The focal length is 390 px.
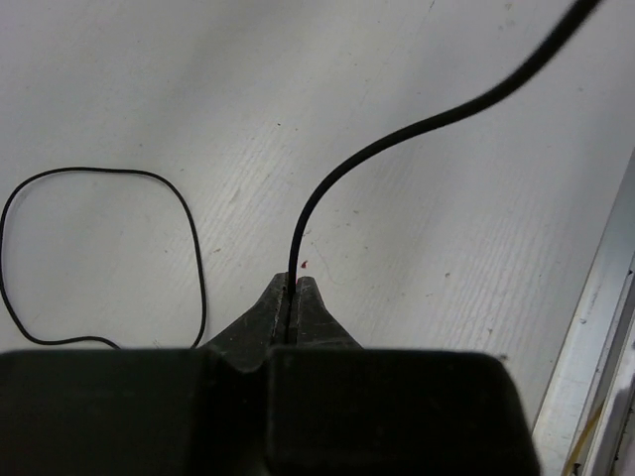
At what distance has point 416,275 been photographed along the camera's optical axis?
22.8 cm

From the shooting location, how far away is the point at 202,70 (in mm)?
288

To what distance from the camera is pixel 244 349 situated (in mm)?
80

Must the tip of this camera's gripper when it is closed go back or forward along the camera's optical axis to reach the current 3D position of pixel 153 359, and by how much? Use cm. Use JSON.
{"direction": "back", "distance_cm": 11.5}

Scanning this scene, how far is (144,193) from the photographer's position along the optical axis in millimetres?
263

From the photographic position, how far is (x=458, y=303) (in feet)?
0.723

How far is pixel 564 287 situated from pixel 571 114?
4.48 inches

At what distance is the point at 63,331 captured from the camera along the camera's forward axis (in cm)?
24.0

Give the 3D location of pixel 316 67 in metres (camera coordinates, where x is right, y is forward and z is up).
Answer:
(0.004, 0.278, 0.124)

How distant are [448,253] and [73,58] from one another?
12.52 inches

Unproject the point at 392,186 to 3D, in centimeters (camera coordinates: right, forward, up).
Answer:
(5.2, 24.5, 3.4)

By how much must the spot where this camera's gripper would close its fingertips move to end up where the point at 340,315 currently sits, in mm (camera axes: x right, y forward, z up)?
(23, 76, -26)

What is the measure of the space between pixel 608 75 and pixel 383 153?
0.156m

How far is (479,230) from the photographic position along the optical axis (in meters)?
0.231

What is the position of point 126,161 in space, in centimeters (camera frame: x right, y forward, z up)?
(-12.9, 27.2, 5.7)

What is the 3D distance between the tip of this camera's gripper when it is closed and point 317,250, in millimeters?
90

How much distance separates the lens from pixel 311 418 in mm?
31

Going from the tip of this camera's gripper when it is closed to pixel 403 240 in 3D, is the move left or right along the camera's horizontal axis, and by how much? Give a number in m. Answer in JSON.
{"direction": "right", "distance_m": 0.061}

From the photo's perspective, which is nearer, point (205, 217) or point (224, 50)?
point (205, 217)

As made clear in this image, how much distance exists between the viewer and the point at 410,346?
0.711ft

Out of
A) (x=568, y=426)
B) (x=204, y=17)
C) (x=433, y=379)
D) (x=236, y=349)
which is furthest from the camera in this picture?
(x=204, y=17)

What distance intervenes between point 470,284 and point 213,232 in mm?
159

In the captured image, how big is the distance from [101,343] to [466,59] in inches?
11.91

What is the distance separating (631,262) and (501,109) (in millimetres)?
118

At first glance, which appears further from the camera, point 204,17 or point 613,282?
point 204,17

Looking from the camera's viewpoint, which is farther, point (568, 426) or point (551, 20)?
point (551, 20)

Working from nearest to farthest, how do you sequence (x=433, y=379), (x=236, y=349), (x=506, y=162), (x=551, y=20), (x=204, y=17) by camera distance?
(x=433, y=379), (x=236, y=349), (x=506, y=162), (x=551, y=20), (x=204, y=17)
